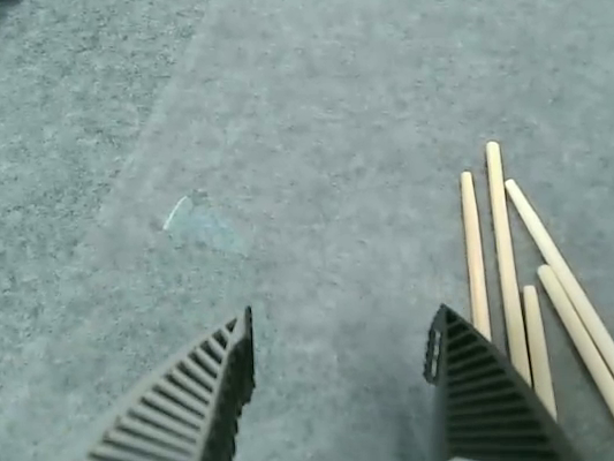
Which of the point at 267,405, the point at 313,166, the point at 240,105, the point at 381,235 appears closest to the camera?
the point at 267,405

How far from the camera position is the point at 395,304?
0.206 meters

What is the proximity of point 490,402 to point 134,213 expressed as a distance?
0.191 m

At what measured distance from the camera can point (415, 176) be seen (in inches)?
9.27

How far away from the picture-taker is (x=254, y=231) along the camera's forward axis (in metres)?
0.230

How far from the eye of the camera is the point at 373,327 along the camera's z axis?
7.96 inches

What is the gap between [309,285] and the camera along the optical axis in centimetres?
21.4

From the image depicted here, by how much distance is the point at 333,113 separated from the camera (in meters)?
0.260

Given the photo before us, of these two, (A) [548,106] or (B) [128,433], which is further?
(A) [548,106]

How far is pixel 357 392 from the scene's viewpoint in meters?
0.190

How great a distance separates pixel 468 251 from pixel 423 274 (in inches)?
0.80

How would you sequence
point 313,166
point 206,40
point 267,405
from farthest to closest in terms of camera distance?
1. point 206,40
2. point 313,166
3. point 267,405

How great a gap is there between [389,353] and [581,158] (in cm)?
12.2

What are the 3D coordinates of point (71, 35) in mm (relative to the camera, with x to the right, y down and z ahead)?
(-143, -119, 316)

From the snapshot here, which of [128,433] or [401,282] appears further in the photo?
[401,282]

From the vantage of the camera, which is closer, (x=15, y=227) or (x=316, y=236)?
(x=316, y=236)

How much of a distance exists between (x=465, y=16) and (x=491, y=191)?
0.375 ft

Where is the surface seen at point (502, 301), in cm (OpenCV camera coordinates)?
(7.5, 2.7, 20.0)

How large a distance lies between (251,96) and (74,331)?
143mm

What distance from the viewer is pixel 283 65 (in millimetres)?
281

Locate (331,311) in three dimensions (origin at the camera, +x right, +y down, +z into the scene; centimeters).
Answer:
(1.0, 3.2, 20.7)

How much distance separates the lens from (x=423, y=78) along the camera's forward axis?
264mm

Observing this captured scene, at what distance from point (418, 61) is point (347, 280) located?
0.128 meters
